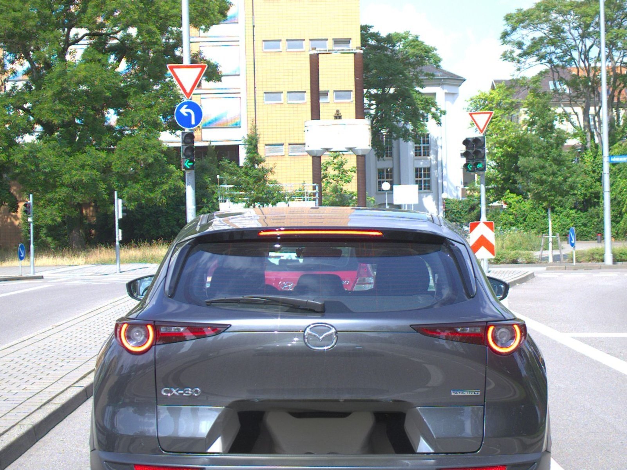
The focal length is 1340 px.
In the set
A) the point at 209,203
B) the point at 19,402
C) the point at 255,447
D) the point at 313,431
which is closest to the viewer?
the point at 255,447

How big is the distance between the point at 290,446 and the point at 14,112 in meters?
61.0

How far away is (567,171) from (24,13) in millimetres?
27447

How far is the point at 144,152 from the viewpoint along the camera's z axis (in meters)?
66.6

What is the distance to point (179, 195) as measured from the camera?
6877 centimetres

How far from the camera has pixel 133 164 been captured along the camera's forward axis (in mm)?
66767

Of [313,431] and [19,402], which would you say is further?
[19,402]

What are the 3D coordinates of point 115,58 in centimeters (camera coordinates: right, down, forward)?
(-984, -872, 6668)

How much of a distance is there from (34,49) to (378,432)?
66.7 metres

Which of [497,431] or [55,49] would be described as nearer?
[497,431]

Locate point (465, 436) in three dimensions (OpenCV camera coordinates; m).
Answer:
(0.54, 0.71, 4.75)

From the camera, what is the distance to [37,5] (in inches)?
2546

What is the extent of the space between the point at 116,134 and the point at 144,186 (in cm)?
293

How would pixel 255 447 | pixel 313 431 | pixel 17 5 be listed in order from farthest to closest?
pixel 17 5, pixel 313 431, pixel 255 447

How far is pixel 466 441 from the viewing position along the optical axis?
4.74m

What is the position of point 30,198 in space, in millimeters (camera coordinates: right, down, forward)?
(-14143, -1808, 67131)

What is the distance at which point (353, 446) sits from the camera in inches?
190

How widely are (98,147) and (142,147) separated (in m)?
2.10

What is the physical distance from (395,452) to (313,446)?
297 mm

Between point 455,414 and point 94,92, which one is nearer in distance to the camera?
point 455,414

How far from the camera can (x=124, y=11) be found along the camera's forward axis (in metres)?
65.8

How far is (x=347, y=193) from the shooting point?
78195mm

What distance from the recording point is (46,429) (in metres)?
8.87
